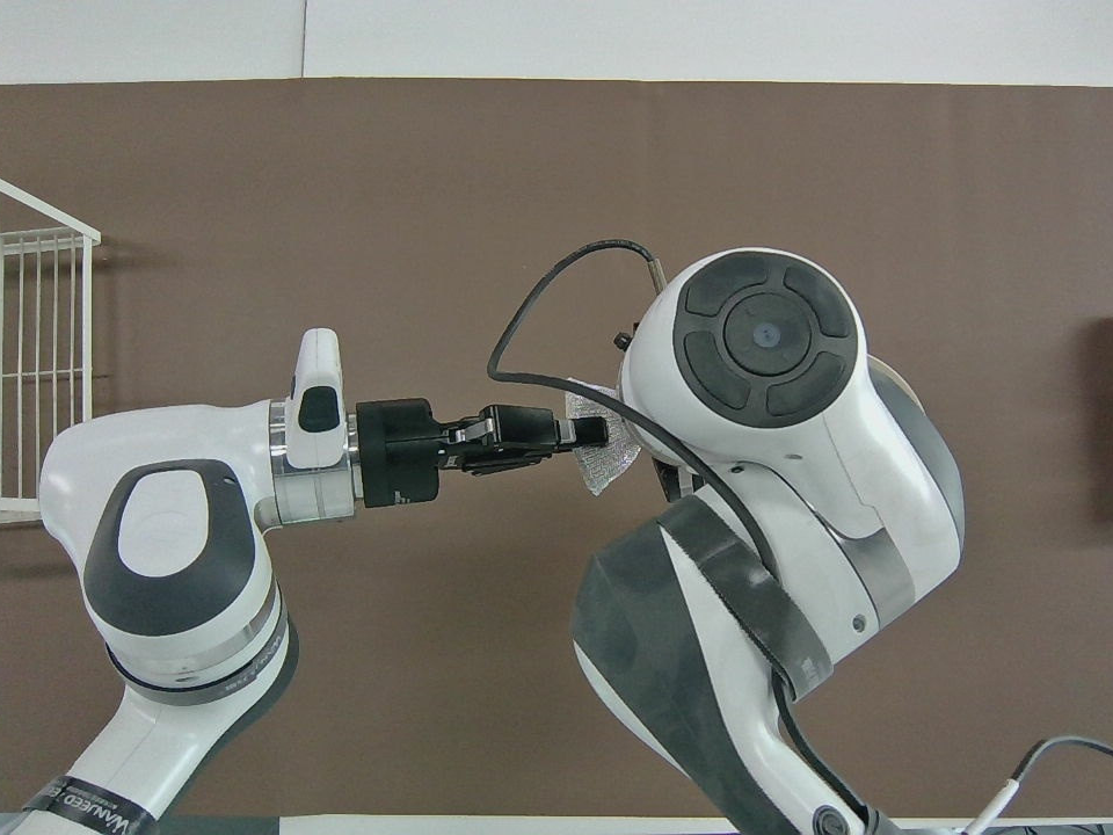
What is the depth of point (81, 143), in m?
0.888
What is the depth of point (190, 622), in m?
0.428
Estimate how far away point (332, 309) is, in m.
0.875
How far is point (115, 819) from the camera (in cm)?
44.6
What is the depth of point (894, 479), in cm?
31.5
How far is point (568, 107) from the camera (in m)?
0.892
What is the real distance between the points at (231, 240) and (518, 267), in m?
0.320
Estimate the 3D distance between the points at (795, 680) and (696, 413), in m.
0.118
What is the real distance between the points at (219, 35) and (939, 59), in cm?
82.5
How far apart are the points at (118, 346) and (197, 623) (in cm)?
57.9
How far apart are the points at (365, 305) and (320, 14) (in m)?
0.348
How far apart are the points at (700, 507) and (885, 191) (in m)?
0.670
